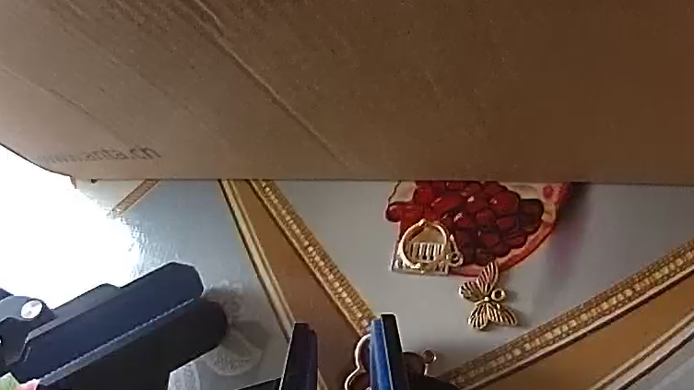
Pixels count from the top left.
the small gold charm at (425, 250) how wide Probably around 1.6cm.
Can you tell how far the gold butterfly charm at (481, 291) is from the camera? That's 12.6cm.
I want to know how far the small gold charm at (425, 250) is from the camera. 13.8cm, roughly.
